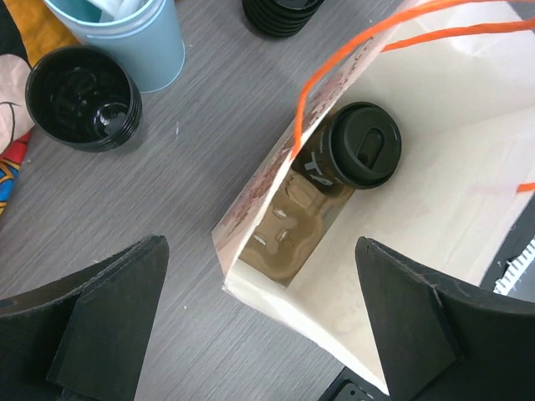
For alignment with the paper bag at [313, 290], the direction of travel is right.
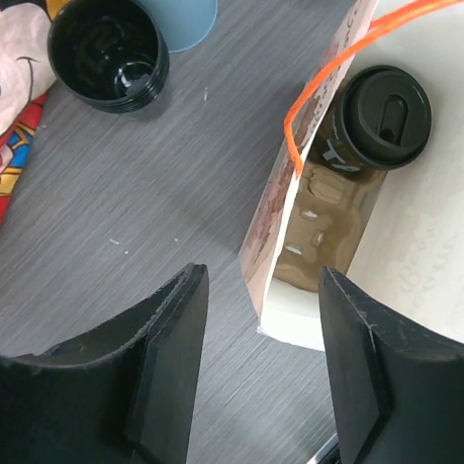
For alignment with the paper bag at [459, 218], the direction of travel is right.
